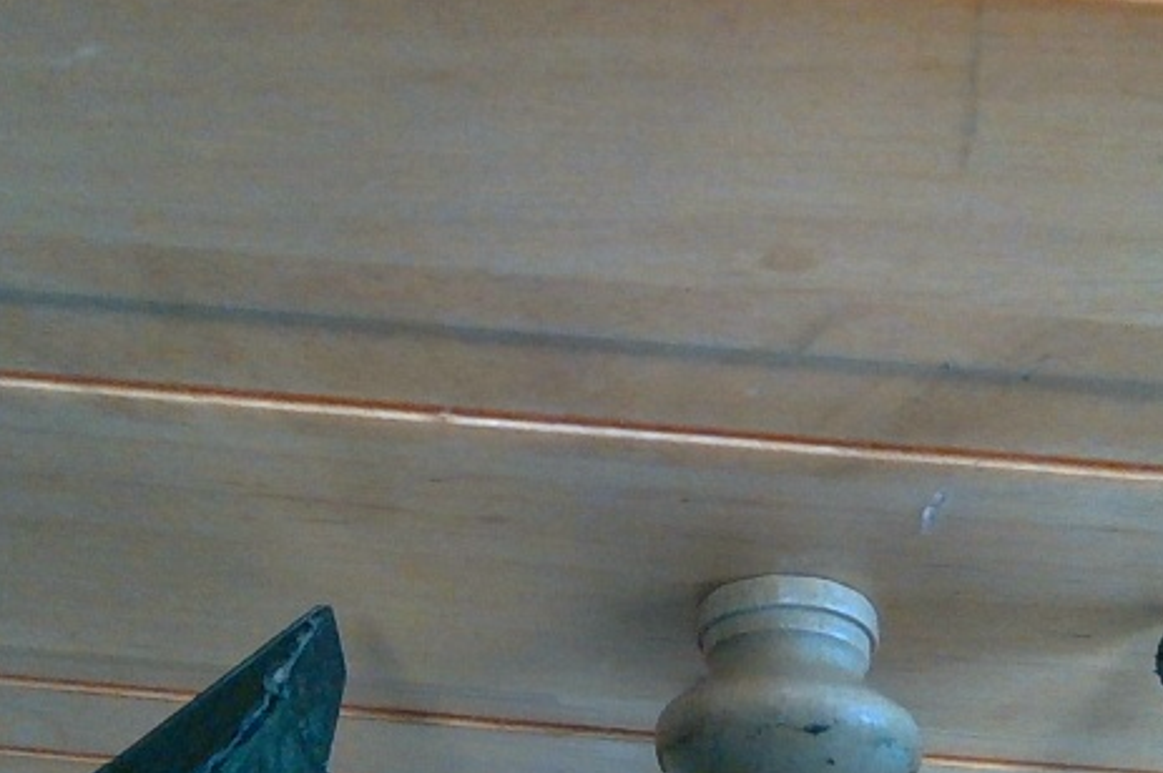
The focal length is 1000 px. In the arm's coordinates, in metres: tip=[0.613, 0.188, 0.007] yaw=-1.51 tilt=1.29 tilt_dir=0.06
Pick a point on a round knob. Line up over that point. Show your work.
Round knob: at (787, 698)
Going straight down, the gripper lands at: (735, 629)
Error right in the image ≈ 0.003 m
Error up in the image ≈ -0.011 m
Image right, in the arm's axes = (cos(yaw), sin(yaw)) = (cos(-1.51), sin(-1.51)) = (0.061, -0.998)
Image up, in the arm's axes = (-sin(yaw), cos(yaw)) = (0.998, 0.061)
Move = error right * image right + error up * image up = 0.003 * (0.061, -0.998) + (-0.011) * (0.998, 0.061) = (-0.011, -0.004) m
Goal = tip + move = (0.613, 0.188) + (-0.011, -0.004) = (0.602, 0.184) m
Distance to move = sqrt((-0.011)^2 + (-0.004)^2) = 0.012 m
Lined up to begin with (within 0.02 m)? 0.012 < 0.02, so yes
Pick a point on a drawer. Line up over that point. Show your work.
Drawer: at (481, 493)
Going straight down, the gripper lands at: (735, 629)
Error right in the image ≈ -0.023 m
Error up in the image ≈ 0.001 m
Image right, in the arm's axes = (cos(yaw), sin(yaw)) = (cos(-1.51), sin(-1.51)) = (0.061, -0.998)
Image up, in the arm's axes = (-sin(yaw), cos(yaw)) = (0.998, 0.061)
Move = error right * image right + error up * image up = -0.023 * (0.061, -0.998) + 0.001 * (0.998, 0.061) = (0.000, 0.023) m
Goal = tip + move = (0.613, 0.188) + (0.000, 0.023) = (0.613, 0.211) m
Distance to move = sqrt(0.000^2 + 0.023^2) = 0.023 m
Lined up to begin with (within 0.02 m)? 0.023 >= 0.02, so no
